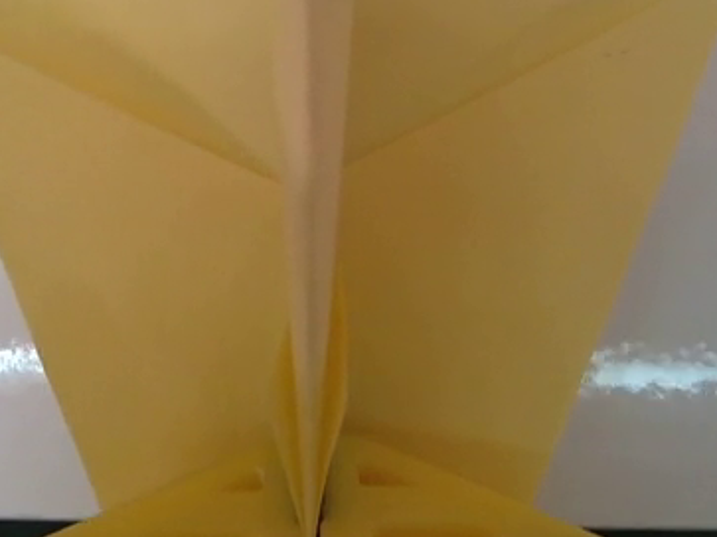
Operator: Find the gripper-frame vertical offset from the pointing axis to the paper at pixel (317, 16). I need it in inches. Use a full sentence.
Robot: In end-effector coordinates, the vertical delta from the gripper's pointing axis to the paper at pixel (317, 16) is 1.9 inches up.
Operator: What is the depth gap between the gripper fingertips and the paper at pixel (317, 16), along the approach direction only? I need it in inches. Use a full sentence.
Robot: The axial distance from the jaws to the paper at pixel (317, 16) is 1.4 inches.
